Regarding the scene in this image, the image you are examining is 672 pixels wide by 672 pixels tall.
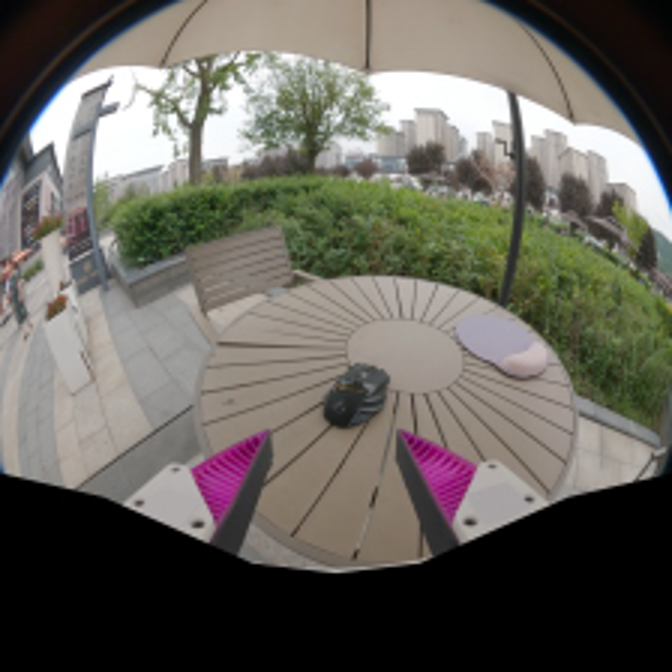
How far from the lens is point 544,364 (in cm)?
44.5

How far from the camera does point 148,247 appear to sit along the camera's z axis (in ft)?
8.070

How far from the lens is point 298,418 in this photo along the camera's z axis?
0.377 m

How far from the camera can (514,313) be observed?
1575 mm

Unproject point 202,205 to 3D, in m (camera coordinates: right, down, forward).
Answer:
(-1.751, -1.693, 2.799)

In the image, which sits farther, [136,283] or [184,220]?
[184,220]

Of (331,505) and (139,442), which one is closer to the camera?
(331,505)

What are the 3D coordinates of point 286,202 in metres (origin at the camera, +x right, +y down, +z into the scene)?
(-0.647, -1.716, 3.058)

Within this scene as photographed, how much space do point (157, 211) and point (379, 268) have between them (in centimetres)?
268.7

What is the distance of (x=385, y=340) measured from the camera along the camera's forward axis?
0.549 m

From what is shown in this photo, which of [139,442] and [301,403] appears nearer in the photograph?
[301,403]

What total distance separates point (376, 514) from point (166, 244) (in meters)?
3.509

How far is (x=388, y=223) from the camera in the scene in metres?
2.104

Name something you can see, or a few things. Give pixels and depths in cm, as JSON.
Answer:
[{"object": "dark grey computer mouse", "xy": [355, 391], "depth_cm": 37.1}, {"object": "flat pale mouse mat", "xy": [499, 349], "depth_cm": 50.5}, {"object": "wooden bench", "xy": [241, 265], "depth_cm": 109.6}, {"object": "parasol pole", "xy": [520, 196], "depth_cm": 74.5}, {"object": "round slatted wooden table", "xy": [286, 337], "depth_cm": 55.6}]

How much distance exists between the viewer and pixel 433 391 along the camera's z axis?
41.9 centimetres

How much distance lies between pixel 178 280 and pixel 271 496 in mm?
3047

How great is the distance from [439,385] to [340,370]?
17.9 centimetres

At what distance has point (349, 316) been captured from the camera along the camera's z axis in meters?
0.633
